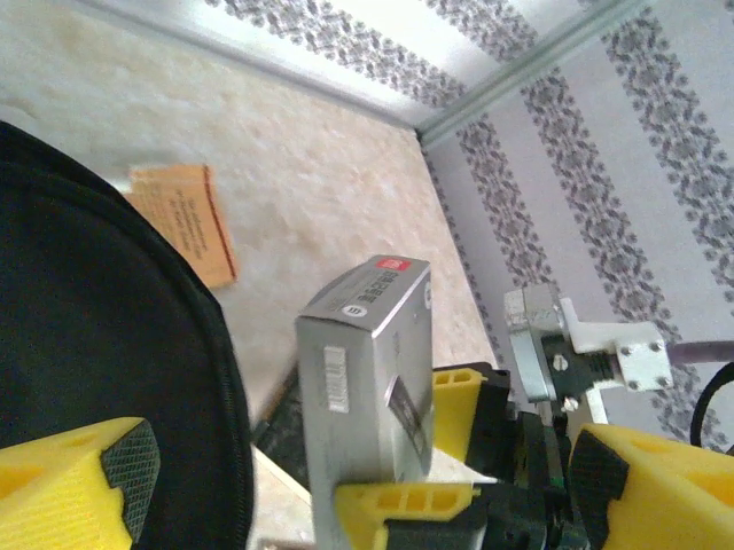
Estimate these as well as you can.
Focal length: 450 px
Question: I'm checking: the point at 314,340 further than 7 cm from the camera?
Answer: yes

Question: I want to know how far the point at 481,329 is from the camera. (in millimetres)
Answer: 724

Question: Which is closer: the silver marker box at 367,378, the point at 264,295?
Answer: silver marker box at 367,378

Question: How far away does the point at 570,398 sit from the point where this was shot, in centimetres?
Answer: 17.5

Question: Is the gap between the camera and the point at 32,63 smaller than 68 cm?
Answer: yes

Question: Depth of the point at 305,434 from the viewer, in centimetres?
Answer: 19.3

